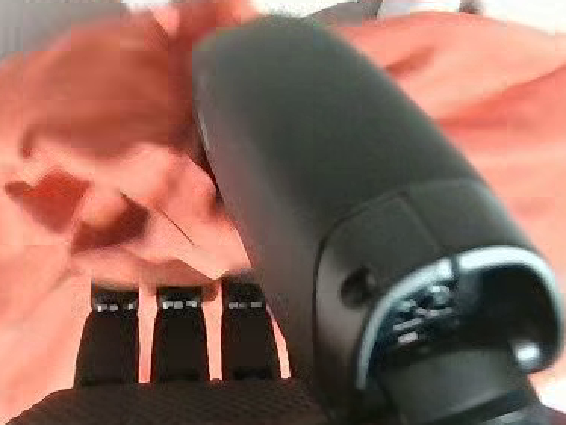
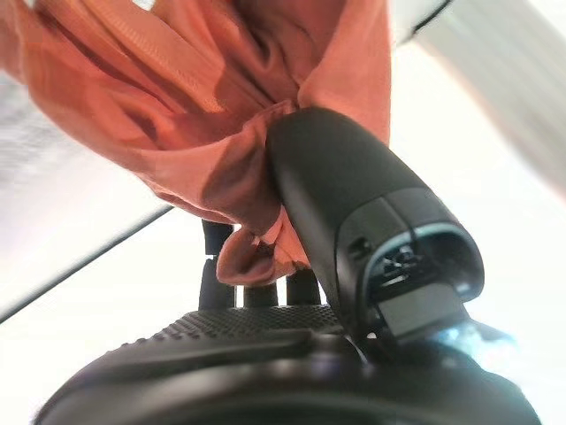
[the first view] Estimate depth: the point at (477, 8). 14.7 cm
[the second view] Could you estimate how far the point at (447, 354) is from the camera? 4.7 cm
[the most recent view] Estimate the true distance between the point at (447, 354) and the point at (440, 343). 0.2 cm
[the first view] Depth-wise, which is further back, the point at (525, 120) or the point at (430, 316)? The point at (525, 120)
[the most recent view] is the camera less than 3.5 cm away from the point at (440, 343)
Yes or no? No
